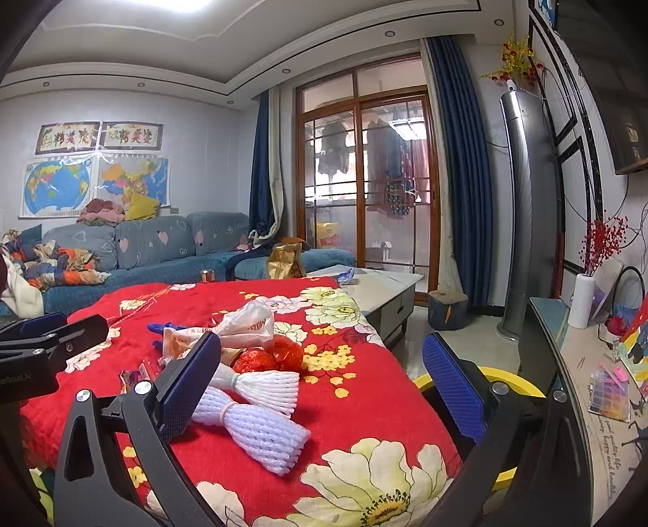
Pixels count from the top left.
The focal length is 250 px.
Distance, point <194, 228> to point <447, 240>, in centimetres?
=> 268.7 centimetres
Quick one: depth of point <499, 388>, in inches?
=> 2.4 inches
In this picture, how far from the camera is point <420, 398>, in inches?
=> 10.1 inches
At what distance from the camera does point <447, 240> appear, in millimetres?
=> 1821 millimetres
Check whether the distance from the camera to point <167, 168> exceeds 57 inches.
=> yes
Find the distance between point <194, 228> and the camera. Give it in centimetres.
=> 267.3 centimetres
